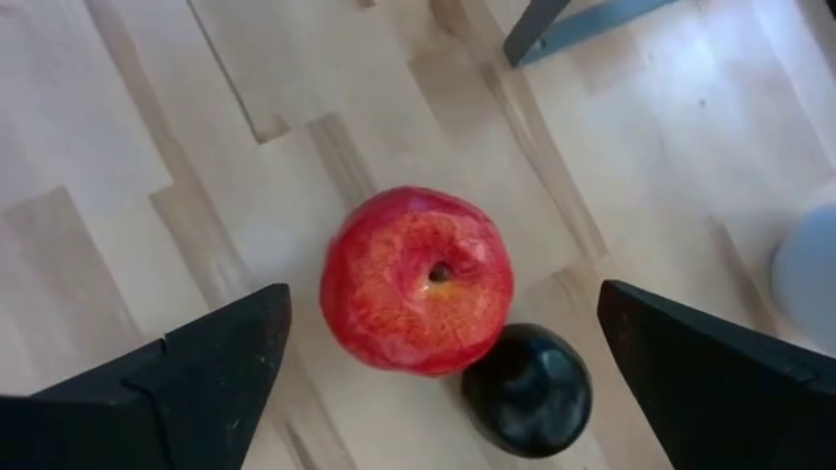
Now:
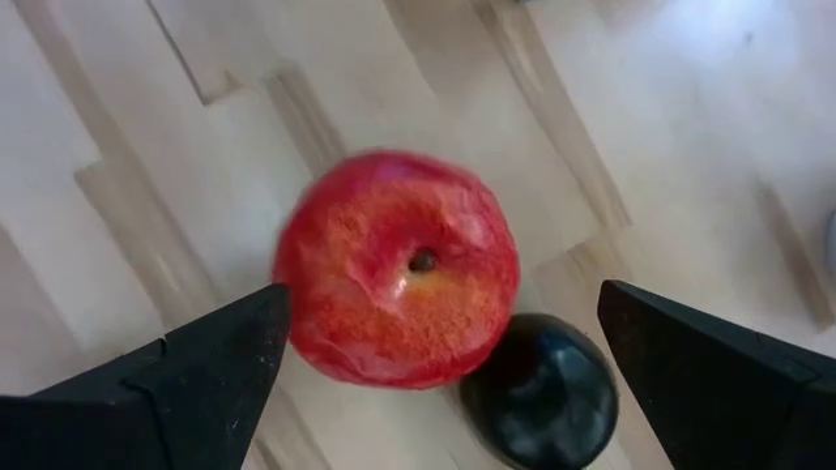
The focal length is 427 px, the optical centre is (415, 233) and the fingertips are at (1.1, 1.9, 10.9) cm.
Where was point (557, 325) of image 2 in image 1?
[543, 333]
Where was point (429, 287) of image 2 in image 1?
[444, 293]
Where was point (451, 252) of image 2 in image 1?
[463, 267]
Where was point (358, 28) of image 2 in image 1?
[387, 84]
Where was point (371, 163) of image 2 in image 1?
[403, 197]
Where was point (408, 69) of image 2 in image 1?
[426, 118]
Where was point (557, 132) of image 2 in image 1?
[545, 174]
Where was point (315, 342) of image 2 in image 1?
[356, 333]
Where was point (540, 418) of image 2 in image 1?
[527, 407]
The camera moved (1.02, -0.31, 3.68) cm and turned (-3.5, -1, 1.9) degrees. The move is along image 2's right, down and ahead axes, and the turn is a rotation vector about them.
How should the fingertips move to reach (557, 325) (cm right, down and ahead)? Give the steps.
Match in image 1: (543, 333)
Lens distortion: small
Corrected for the turn = (543, 333) rotated by (3.5, 1, -1.9) degrees = (552, 302)
Shift in y = 302 - 325 = -23 px
Pixels from centre = 302 - 233 = 69 px
Depth = (focal length × move down - pixels from centre × move ahead) / shift = (427 × (-0.31) - 69 × 3.68) / (-23) = (-132.37 - 253.92) / (-23) = -386.29 / (-23) = 16.8 cm
Right of the camera = (x - centre x) × depth / focal length = (557 - 415) × 16.8 / 427 = 5.6 cm
Down from the camera = (y - centre y) × depth / focal length = (325 - 233) × 16.8 / 427 = 3.6 cm
Offset = (right, down, depth) - fingertips = (5.6, 3.6, 16.8) - (1.1, 1.9, 10.9) = (4.5, 1.7, 5.9) cm
Is that point where the fingertips would close? no
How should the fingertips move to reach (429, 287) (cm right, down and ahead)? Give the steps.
Match in image 1: (444, 293)
Lens distortion: small
Corrected for the turn = (444, 293) rotated by (3.5, 1, -1.9) degrees = (453, 266)
Shift in x = 453 - 429 = 24 px
Pixels from centre = 453 - 415 = 38 px
Depth = (focal length × move right - pixels from centre × move ahead) / shift = (427 × 1.02 - 38 × 3.68) / 24 = (435.54 - 139.84) / 24 = 295.7 / 24 = 12.3 cm
Right of the camera = (x - centre x) × depth / focal length = (429 - 415) × 12.3 / 427 = 0.4 cm
Down from the camera = (y - centre y) × depth / focal length = (287 - 233) × 12.3 / 427 = 1.6 cm
Offset = (right, down, depth) - fingertips = (0.4, 1.6, 12.3) - (1.1, 1.9, 10.9) = (-0.7, -0.3, 1.4) cm
Is that point where the fingertips would close? maybe
